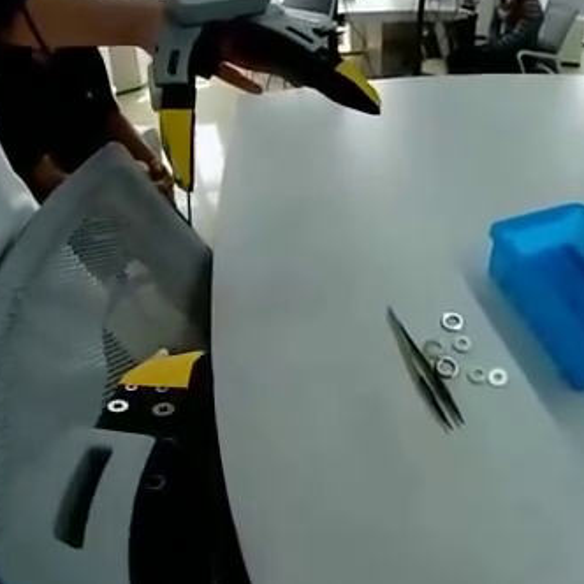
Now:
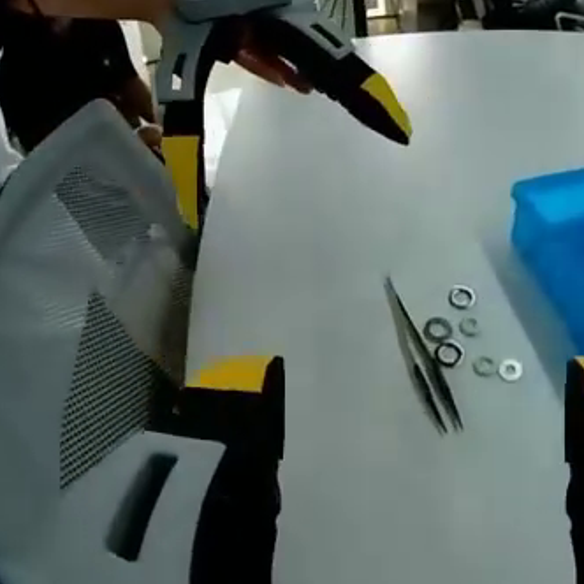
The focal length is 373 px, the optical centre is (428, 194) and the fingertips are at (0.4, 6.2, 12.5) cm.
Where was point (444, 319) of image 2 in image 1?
[439, 340]
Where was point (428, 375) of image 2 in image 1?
[432, 385]
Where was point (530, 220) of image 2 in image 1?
[505, 254]
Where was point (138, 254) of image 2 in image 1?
[157, 290]
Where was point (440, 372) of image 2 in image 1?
[441, 382]
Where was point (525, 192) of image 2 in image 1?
[500, 231]
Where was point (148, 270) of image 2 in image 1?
[168, 307]
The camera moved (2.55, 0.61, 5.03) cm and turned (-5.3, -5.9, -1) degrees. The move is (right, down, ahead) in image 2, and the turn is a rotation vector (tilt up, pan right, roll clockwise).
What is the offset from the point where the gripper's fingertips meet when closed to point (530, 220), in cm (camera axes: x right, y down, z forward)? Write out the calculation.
In image 1: (505, 254)
Lens distortion: small
With the camera's turn undone = (505, 254) rotated by (5.3, 5.9, 1) degrees = (544, 222)
Disparity in x = 544 − 530 = 14 px
Pixels from centre = 544 − 428 = 116 px
Depth = (focal length × move right − pixels from centre × move ahead) / disparity = (373 × 2.55 − 116 × 5.03) / 14 = (951.15 − 583.48) / 14 = 367.67 / 14 = 26.3 cm
Right of the camera ≈ 7.4 cm
Down from the camera ≈ 1.9 cm
Offset = (right, down, depth) − fingertips = (7.4, 1.9, 26.3) − (0.4, 6.2, 12.5) = (7.0, -4.3, 13.8) cm
Between the fingers? no
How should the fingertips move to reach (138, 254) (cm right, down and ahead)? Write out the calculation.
In image 1: (157, 290)
Lens distortion: too large to triangulate
Estimated depth ≈ 23.0 cm
Right of the camera ≈ -23.3 cm
Down from the camera ≈ 4.8 cm
Offset = (right, down, depth) − fingertips = (-23.3, 4.8, 23.0) − (0.4, 6.2, 12.5) = (-23.7, -1.4, 10.5) cm
Between the fingers? no
